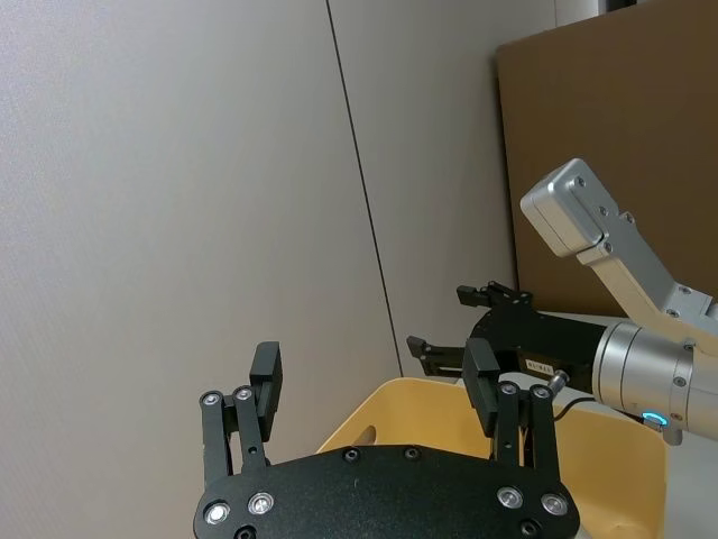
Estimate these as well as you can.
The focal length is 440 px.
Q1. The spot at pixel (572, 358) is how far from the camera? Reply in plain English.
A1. About 0.298 meters.

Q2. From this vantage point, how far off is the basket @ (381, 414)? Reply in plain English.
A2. Its depth is about 0.554 meters.

